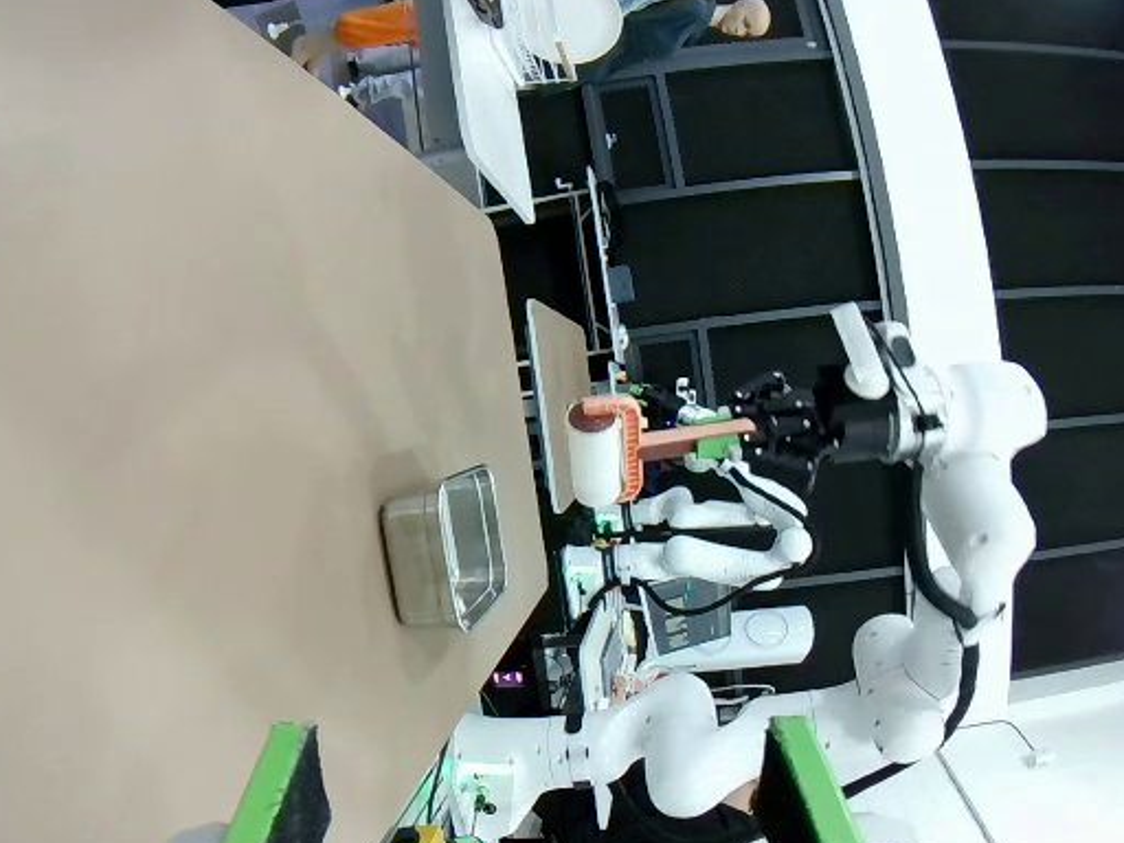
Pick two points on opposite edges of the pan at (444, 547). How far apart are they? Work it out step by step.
Physical span: about 11.1 cm
Edge pixels: (435, 486), (453, 626)
Apparent span = sqrt((453 - 435)^2 + (626 - 486)^2) = 141 px
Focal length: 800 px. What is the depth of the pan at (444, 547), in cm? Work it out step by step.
Depth = focal length * physical span / apparent span = 800 * 11.1 / 141 = 63.0 cm
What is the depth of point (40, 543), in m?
0.270
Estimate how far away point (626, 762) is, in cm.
112.8
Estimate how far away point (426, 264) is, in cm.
82.4
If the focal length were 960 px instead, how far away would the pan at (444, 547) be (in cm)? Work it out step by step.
Depth = focal length * physical span / apparent span = 960 * 11.1 / 141 = 75.6 cm
